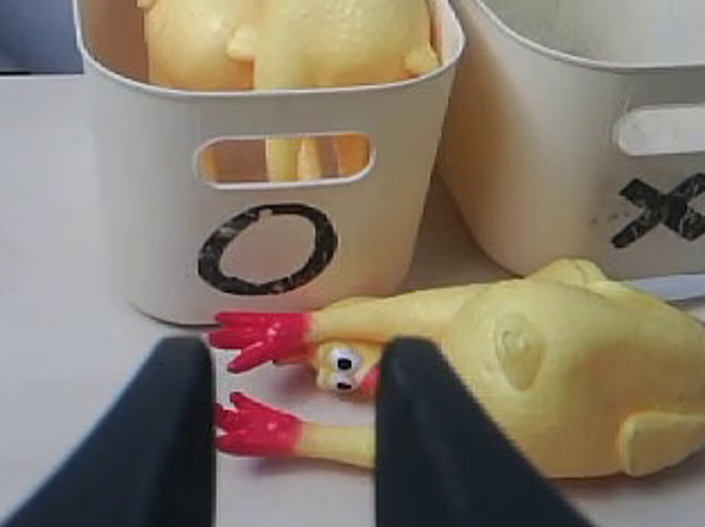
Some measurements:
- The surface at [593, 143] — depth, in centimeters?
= 52.4
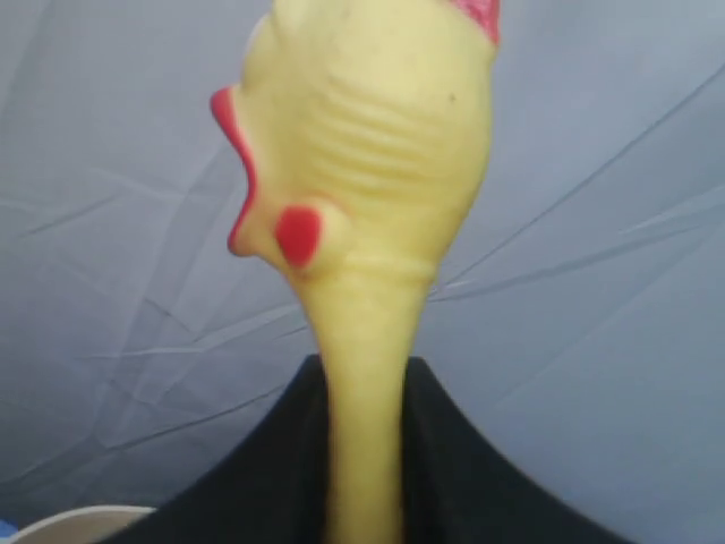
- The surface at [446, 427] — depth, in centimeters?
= 8.7
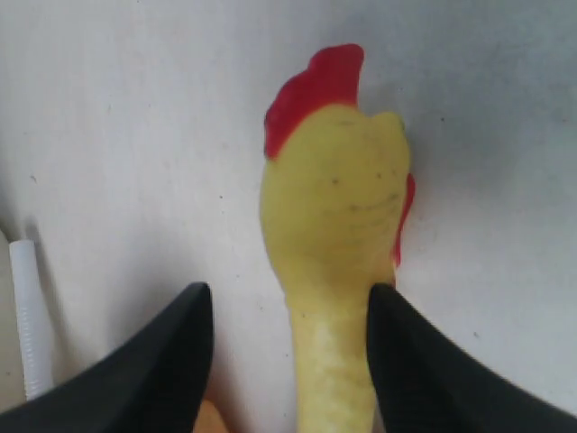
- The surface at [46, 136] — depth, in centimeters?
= 23.3
